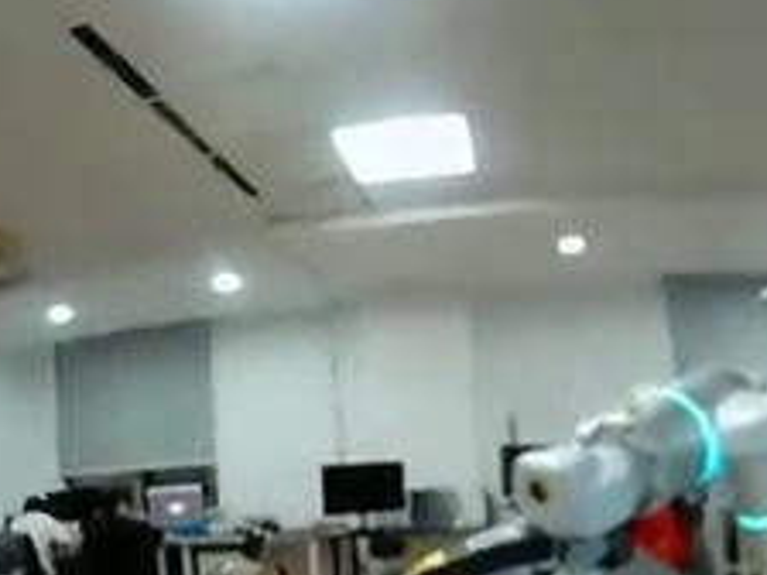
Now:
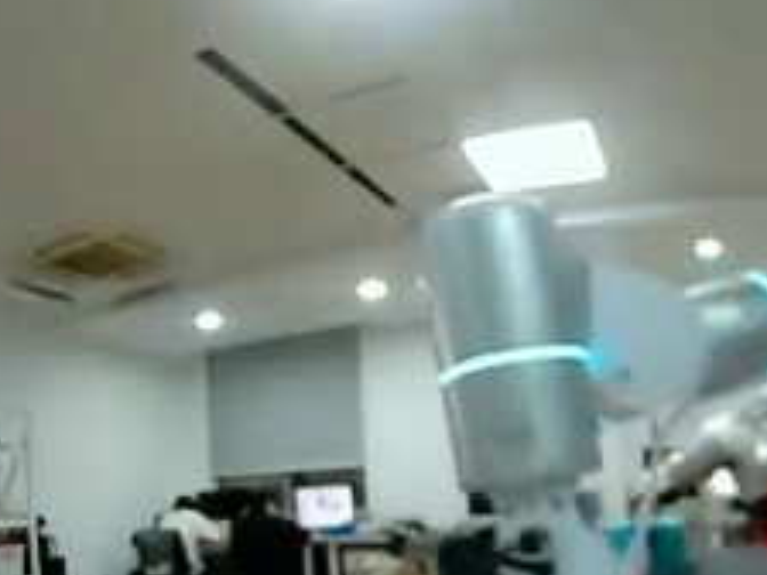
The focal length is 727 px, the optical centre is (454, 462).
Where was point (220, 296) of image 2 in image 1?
[73, 288]
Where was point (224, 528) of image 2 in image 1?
[75, 531]
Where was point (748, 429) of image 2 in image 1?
[643, 437]
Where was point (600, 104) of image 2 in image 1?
[478, 100]
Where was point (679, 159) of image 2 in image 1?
[550, 157]
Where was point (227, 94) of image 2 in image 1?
[98, 74]
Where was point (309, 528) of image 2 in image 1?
[162, 529]
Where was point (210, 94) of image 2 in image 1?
[80, 73]
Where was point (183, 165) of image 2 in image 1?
[44, 150]
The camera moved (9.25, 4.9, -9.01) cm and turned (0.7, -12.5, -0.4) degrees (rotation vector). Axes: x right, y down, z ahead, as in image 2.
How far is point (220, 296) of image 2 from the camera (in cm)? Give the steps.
Same point in image 1: (73, 288)
Lens distortion: too large to triangulate
Estimated depth ≈ 481.5 cm
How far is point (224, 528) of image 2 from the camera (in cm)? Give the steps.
Same point in image 1: (75, 531)
Lens distortion: too large to triangulate
Estimated depth ≈ 531.3 cm
